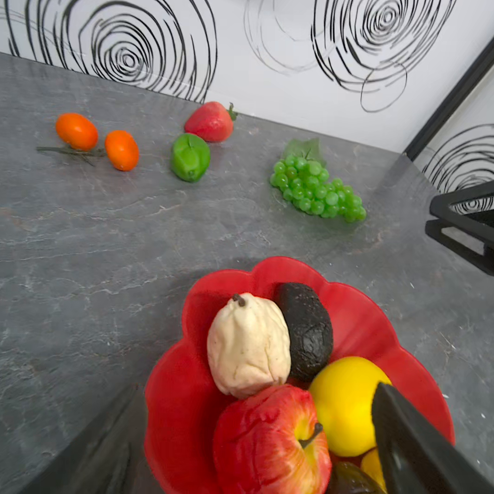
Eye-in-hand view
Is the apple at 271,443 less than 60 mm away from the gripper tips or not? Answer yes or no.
No

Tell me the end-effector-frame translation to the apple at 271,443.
7 mm to the right / 101 mm down / 45 mm forward

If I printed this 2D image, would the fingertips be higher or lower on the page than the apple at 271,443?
Higher

